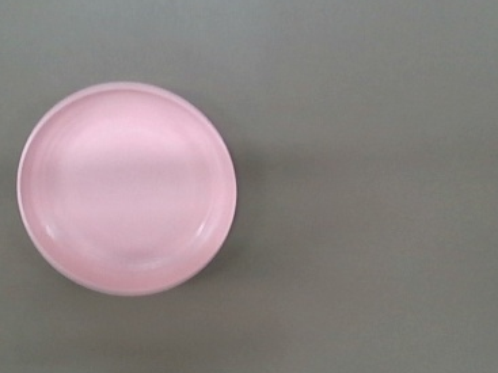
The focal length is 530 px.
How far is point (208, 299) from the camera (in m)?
0.54
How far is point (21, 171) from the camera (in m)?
0.46
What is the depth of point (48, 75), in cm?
46.4
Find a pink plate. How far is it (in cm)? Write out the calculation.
Pixel: (128, 187)
Opposite edges: (16, 189), (236, 189)
Apparent size = 236 − 16 = 220 px
Physical size ≈ 19.7 cm
Depth = focal length × physical size ÷ apparent size = 530 × 19.7 ÷ 220 = 47.5 cm
